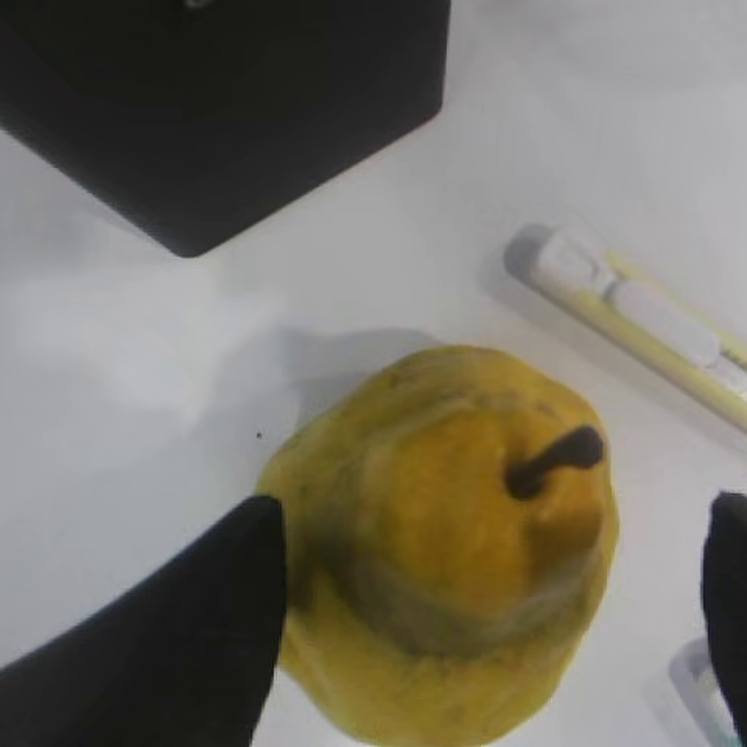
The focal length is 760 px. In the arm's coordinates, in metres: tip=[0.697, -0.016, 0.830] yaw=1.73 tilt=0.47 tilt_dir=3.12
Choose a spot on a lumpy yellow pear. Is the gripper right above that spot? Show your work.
Lumpy yellow pear: pixel (450, 529)
Going straight down, the gripper lands at: (495, 550)
Error right in the picture ≈ -0.008 m
Error up in the picture ≈ 0.006 m
Picture right, in the arm's axes = (cos(yaw), sin(yaw)) = (cos(1.73), sin(1.73)) = (-0.159, 0.987)
Picture up, in the arm's axes = (-sin(yaw), cos(yaw)) = (-0.987, -0.159)
Move = error right × picture right + error up × picture up = -0.008 × (-0.159, 0.987) + 0.006 × (-0.987, -0.159) = (-0.005, -0.009) m
Target = tip + move = (0.697, -0.016) + (-0.005, -0.009) = (0.692, -0.025) m
Distance to move = √((-0.005)² + (-0.009)²) = 0.010 m
Lined up (within 0.02 m)? 0.010 < 0.02, so yes
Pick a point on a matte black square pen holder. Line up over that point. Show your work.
Matte black square pen holder: pixel (217, 94)
Going straight down, the gripper lands at: (495, 550)
Error right in the picture ≈ -0.045 m
Error up in the picture ≈ 0.072 m
Picture right, in the arm's axes = (cos(yaw), sin(yaw)) = (cos(1.73), sin(1.73)) = (-0.159, 0.987)
Picture up, in the arm's axes = (-sin(yaw), cos(yaw)) = (-0.987, -0.159)
Move = error right × picture right + error up × picture up = -0.045 × (-0.159, 0.987) + 0.072 × (-0.987, -0.159) = (-0.064, -0.056) m
Target = tip + move = (0.697, -0.016) + (-0.064, -0.056) = (0.633, -0.072) m
Distance to move = √((-0.064)² + (-0.056)²) = 0.085 m
Lined up already (within 0.02 m)? 0.085 ≥ 0.02, so no
